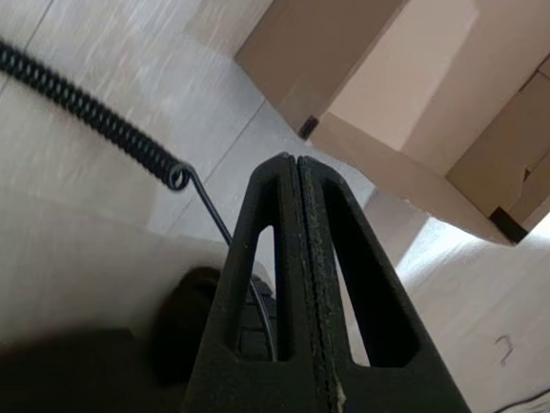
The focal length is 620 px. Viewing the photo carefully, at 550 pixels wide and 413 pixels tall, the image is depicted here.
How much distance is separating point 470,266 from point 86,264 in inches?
20.32

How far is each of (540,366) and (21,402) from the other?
3.035ft

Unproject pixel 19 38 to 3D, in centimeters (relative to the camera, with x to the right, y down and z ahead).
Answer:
(-17.8, -11.7, 41.8)

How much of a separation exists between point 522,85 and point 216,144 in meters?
0.34

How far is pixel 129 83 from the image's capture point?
0.47 m

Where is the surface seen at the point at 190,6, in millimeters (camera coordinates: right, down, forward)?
(-64, -150, 457)

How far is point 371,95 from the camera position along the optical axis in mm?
577

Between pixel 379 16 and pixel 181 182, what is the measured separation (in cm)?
17.4

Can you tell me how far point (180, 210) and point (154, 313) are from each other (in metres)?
0.13

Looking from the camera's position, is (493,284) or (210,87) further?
(493,284)

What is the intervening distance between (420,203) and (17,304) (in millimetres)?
376

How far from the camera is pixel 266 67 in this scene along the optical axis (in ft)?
1.53

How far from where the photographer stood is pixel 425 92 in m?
0.60

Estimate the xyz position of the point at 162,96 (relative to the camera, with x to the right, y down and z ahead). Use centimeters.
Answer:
(-9.2, -8.9, 49.4)

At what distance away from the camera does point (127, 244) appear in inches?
22.55

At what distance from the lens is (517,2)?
0.58m

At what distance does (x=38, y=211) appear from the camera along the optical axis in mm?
510

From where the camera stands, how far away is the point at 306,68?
432 millimetres

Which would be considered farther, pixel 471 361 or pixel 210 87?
pixel 471 361

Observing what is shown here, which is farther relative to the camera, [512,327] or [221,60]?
[512,327]

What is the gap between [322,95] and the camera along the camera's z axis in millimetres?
413
